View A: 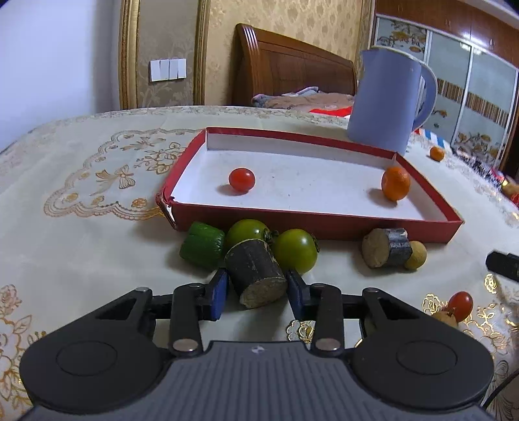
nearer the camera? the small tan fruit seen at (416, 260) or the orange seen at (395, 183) the small tan fruit
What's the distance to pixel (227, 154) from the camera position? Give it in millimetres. 341 millimeters
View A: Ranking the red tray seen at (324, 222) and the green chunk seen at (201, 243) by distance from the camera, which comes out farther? the red tray
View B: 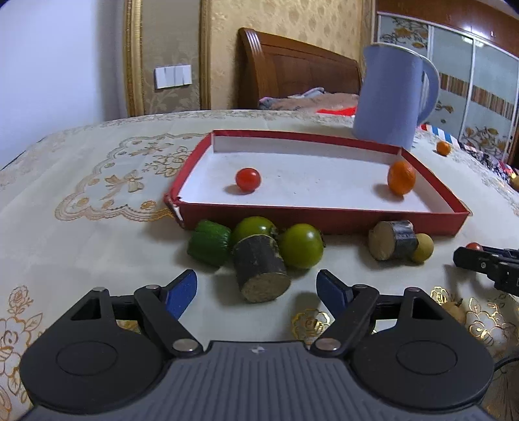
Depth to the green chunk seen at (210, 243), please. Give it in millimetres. 173 millimeters
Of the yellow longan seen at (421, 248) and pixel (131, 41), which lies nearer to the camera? the yellow longan seen at (421, 248)
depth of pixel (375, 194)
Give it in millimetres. 283 millimeters
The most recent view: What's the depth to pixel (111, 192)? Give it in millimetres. 263 millimeters
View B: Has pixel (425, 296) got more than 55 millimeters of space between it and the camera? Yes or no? yes
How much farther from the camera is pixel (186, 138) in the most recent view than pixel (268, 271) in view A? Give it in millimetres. 289 millimeters
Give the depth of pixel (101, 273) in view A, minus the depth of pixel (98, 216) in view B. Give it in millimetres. -67 millimeters
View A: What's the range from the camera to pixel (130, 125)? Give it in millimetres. 452 millimeters
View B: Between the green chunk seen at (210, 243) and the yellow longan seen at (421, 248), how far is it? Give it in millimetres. 183 millimeters
